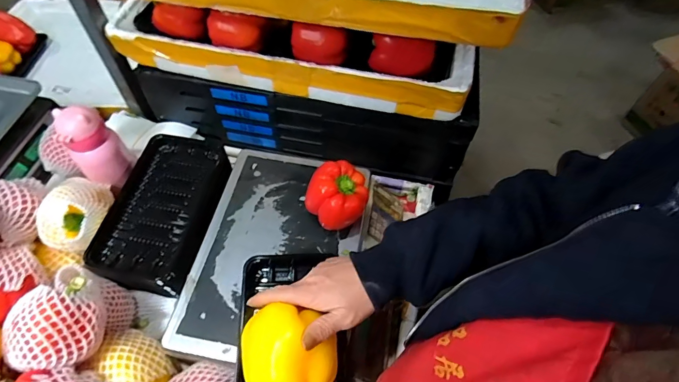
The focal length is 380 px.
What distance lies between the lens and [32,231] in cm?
53.2

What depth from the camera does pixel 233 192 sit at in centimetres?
59.6

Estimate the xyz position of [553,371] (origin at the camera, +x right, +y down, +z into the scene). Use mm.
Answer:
(133, 113, 237)

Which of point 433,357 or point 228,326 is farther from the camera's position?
point 228,326

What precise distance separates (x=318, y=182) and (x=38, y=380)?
385mm

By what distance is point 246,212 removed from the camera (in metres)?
0.58

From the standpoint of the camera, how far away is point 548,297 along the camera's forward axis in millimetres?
248

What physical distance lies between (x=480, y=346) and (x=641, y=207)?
14.3 cm

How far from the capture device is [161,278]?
53.4 centimetres

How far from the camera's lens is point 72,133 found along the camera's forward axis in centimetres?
55.9

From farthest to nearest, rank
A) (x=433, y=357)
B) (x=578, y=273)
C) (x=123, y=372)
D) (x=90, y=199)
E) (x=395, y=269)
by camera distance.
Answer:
(x=90, y=199), (x=123, y=372), (x=395, y=269), (x=433, y=357), (x=578, y=273)

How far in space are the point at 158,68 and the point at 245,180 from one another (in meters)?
0.25

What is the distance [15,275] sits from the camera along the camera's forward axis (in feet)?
1.58

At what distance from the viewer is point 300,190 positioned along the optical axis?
0.60 metres

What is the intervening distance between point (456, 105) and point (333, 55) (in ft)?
0.65

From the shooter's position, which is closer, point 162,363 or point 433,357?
point 433,357

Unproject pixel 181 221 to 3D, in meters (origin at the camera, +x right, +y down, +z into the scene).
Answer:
(-0.246, 0.047, 0.586)

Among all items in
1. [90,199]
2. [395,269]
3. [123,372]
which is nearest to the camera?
[395,269]

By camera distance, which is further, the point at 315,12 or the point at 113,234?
the point at 113,234

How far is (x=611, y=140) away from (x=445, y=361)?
81.88 inches

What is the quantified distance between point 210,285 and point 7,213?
0.30m

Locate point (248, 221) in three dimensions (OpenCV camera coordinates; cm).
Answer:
(-13.7, 4.6, 57.2)

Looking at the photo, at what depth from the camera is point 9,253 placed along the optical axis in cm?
50.4
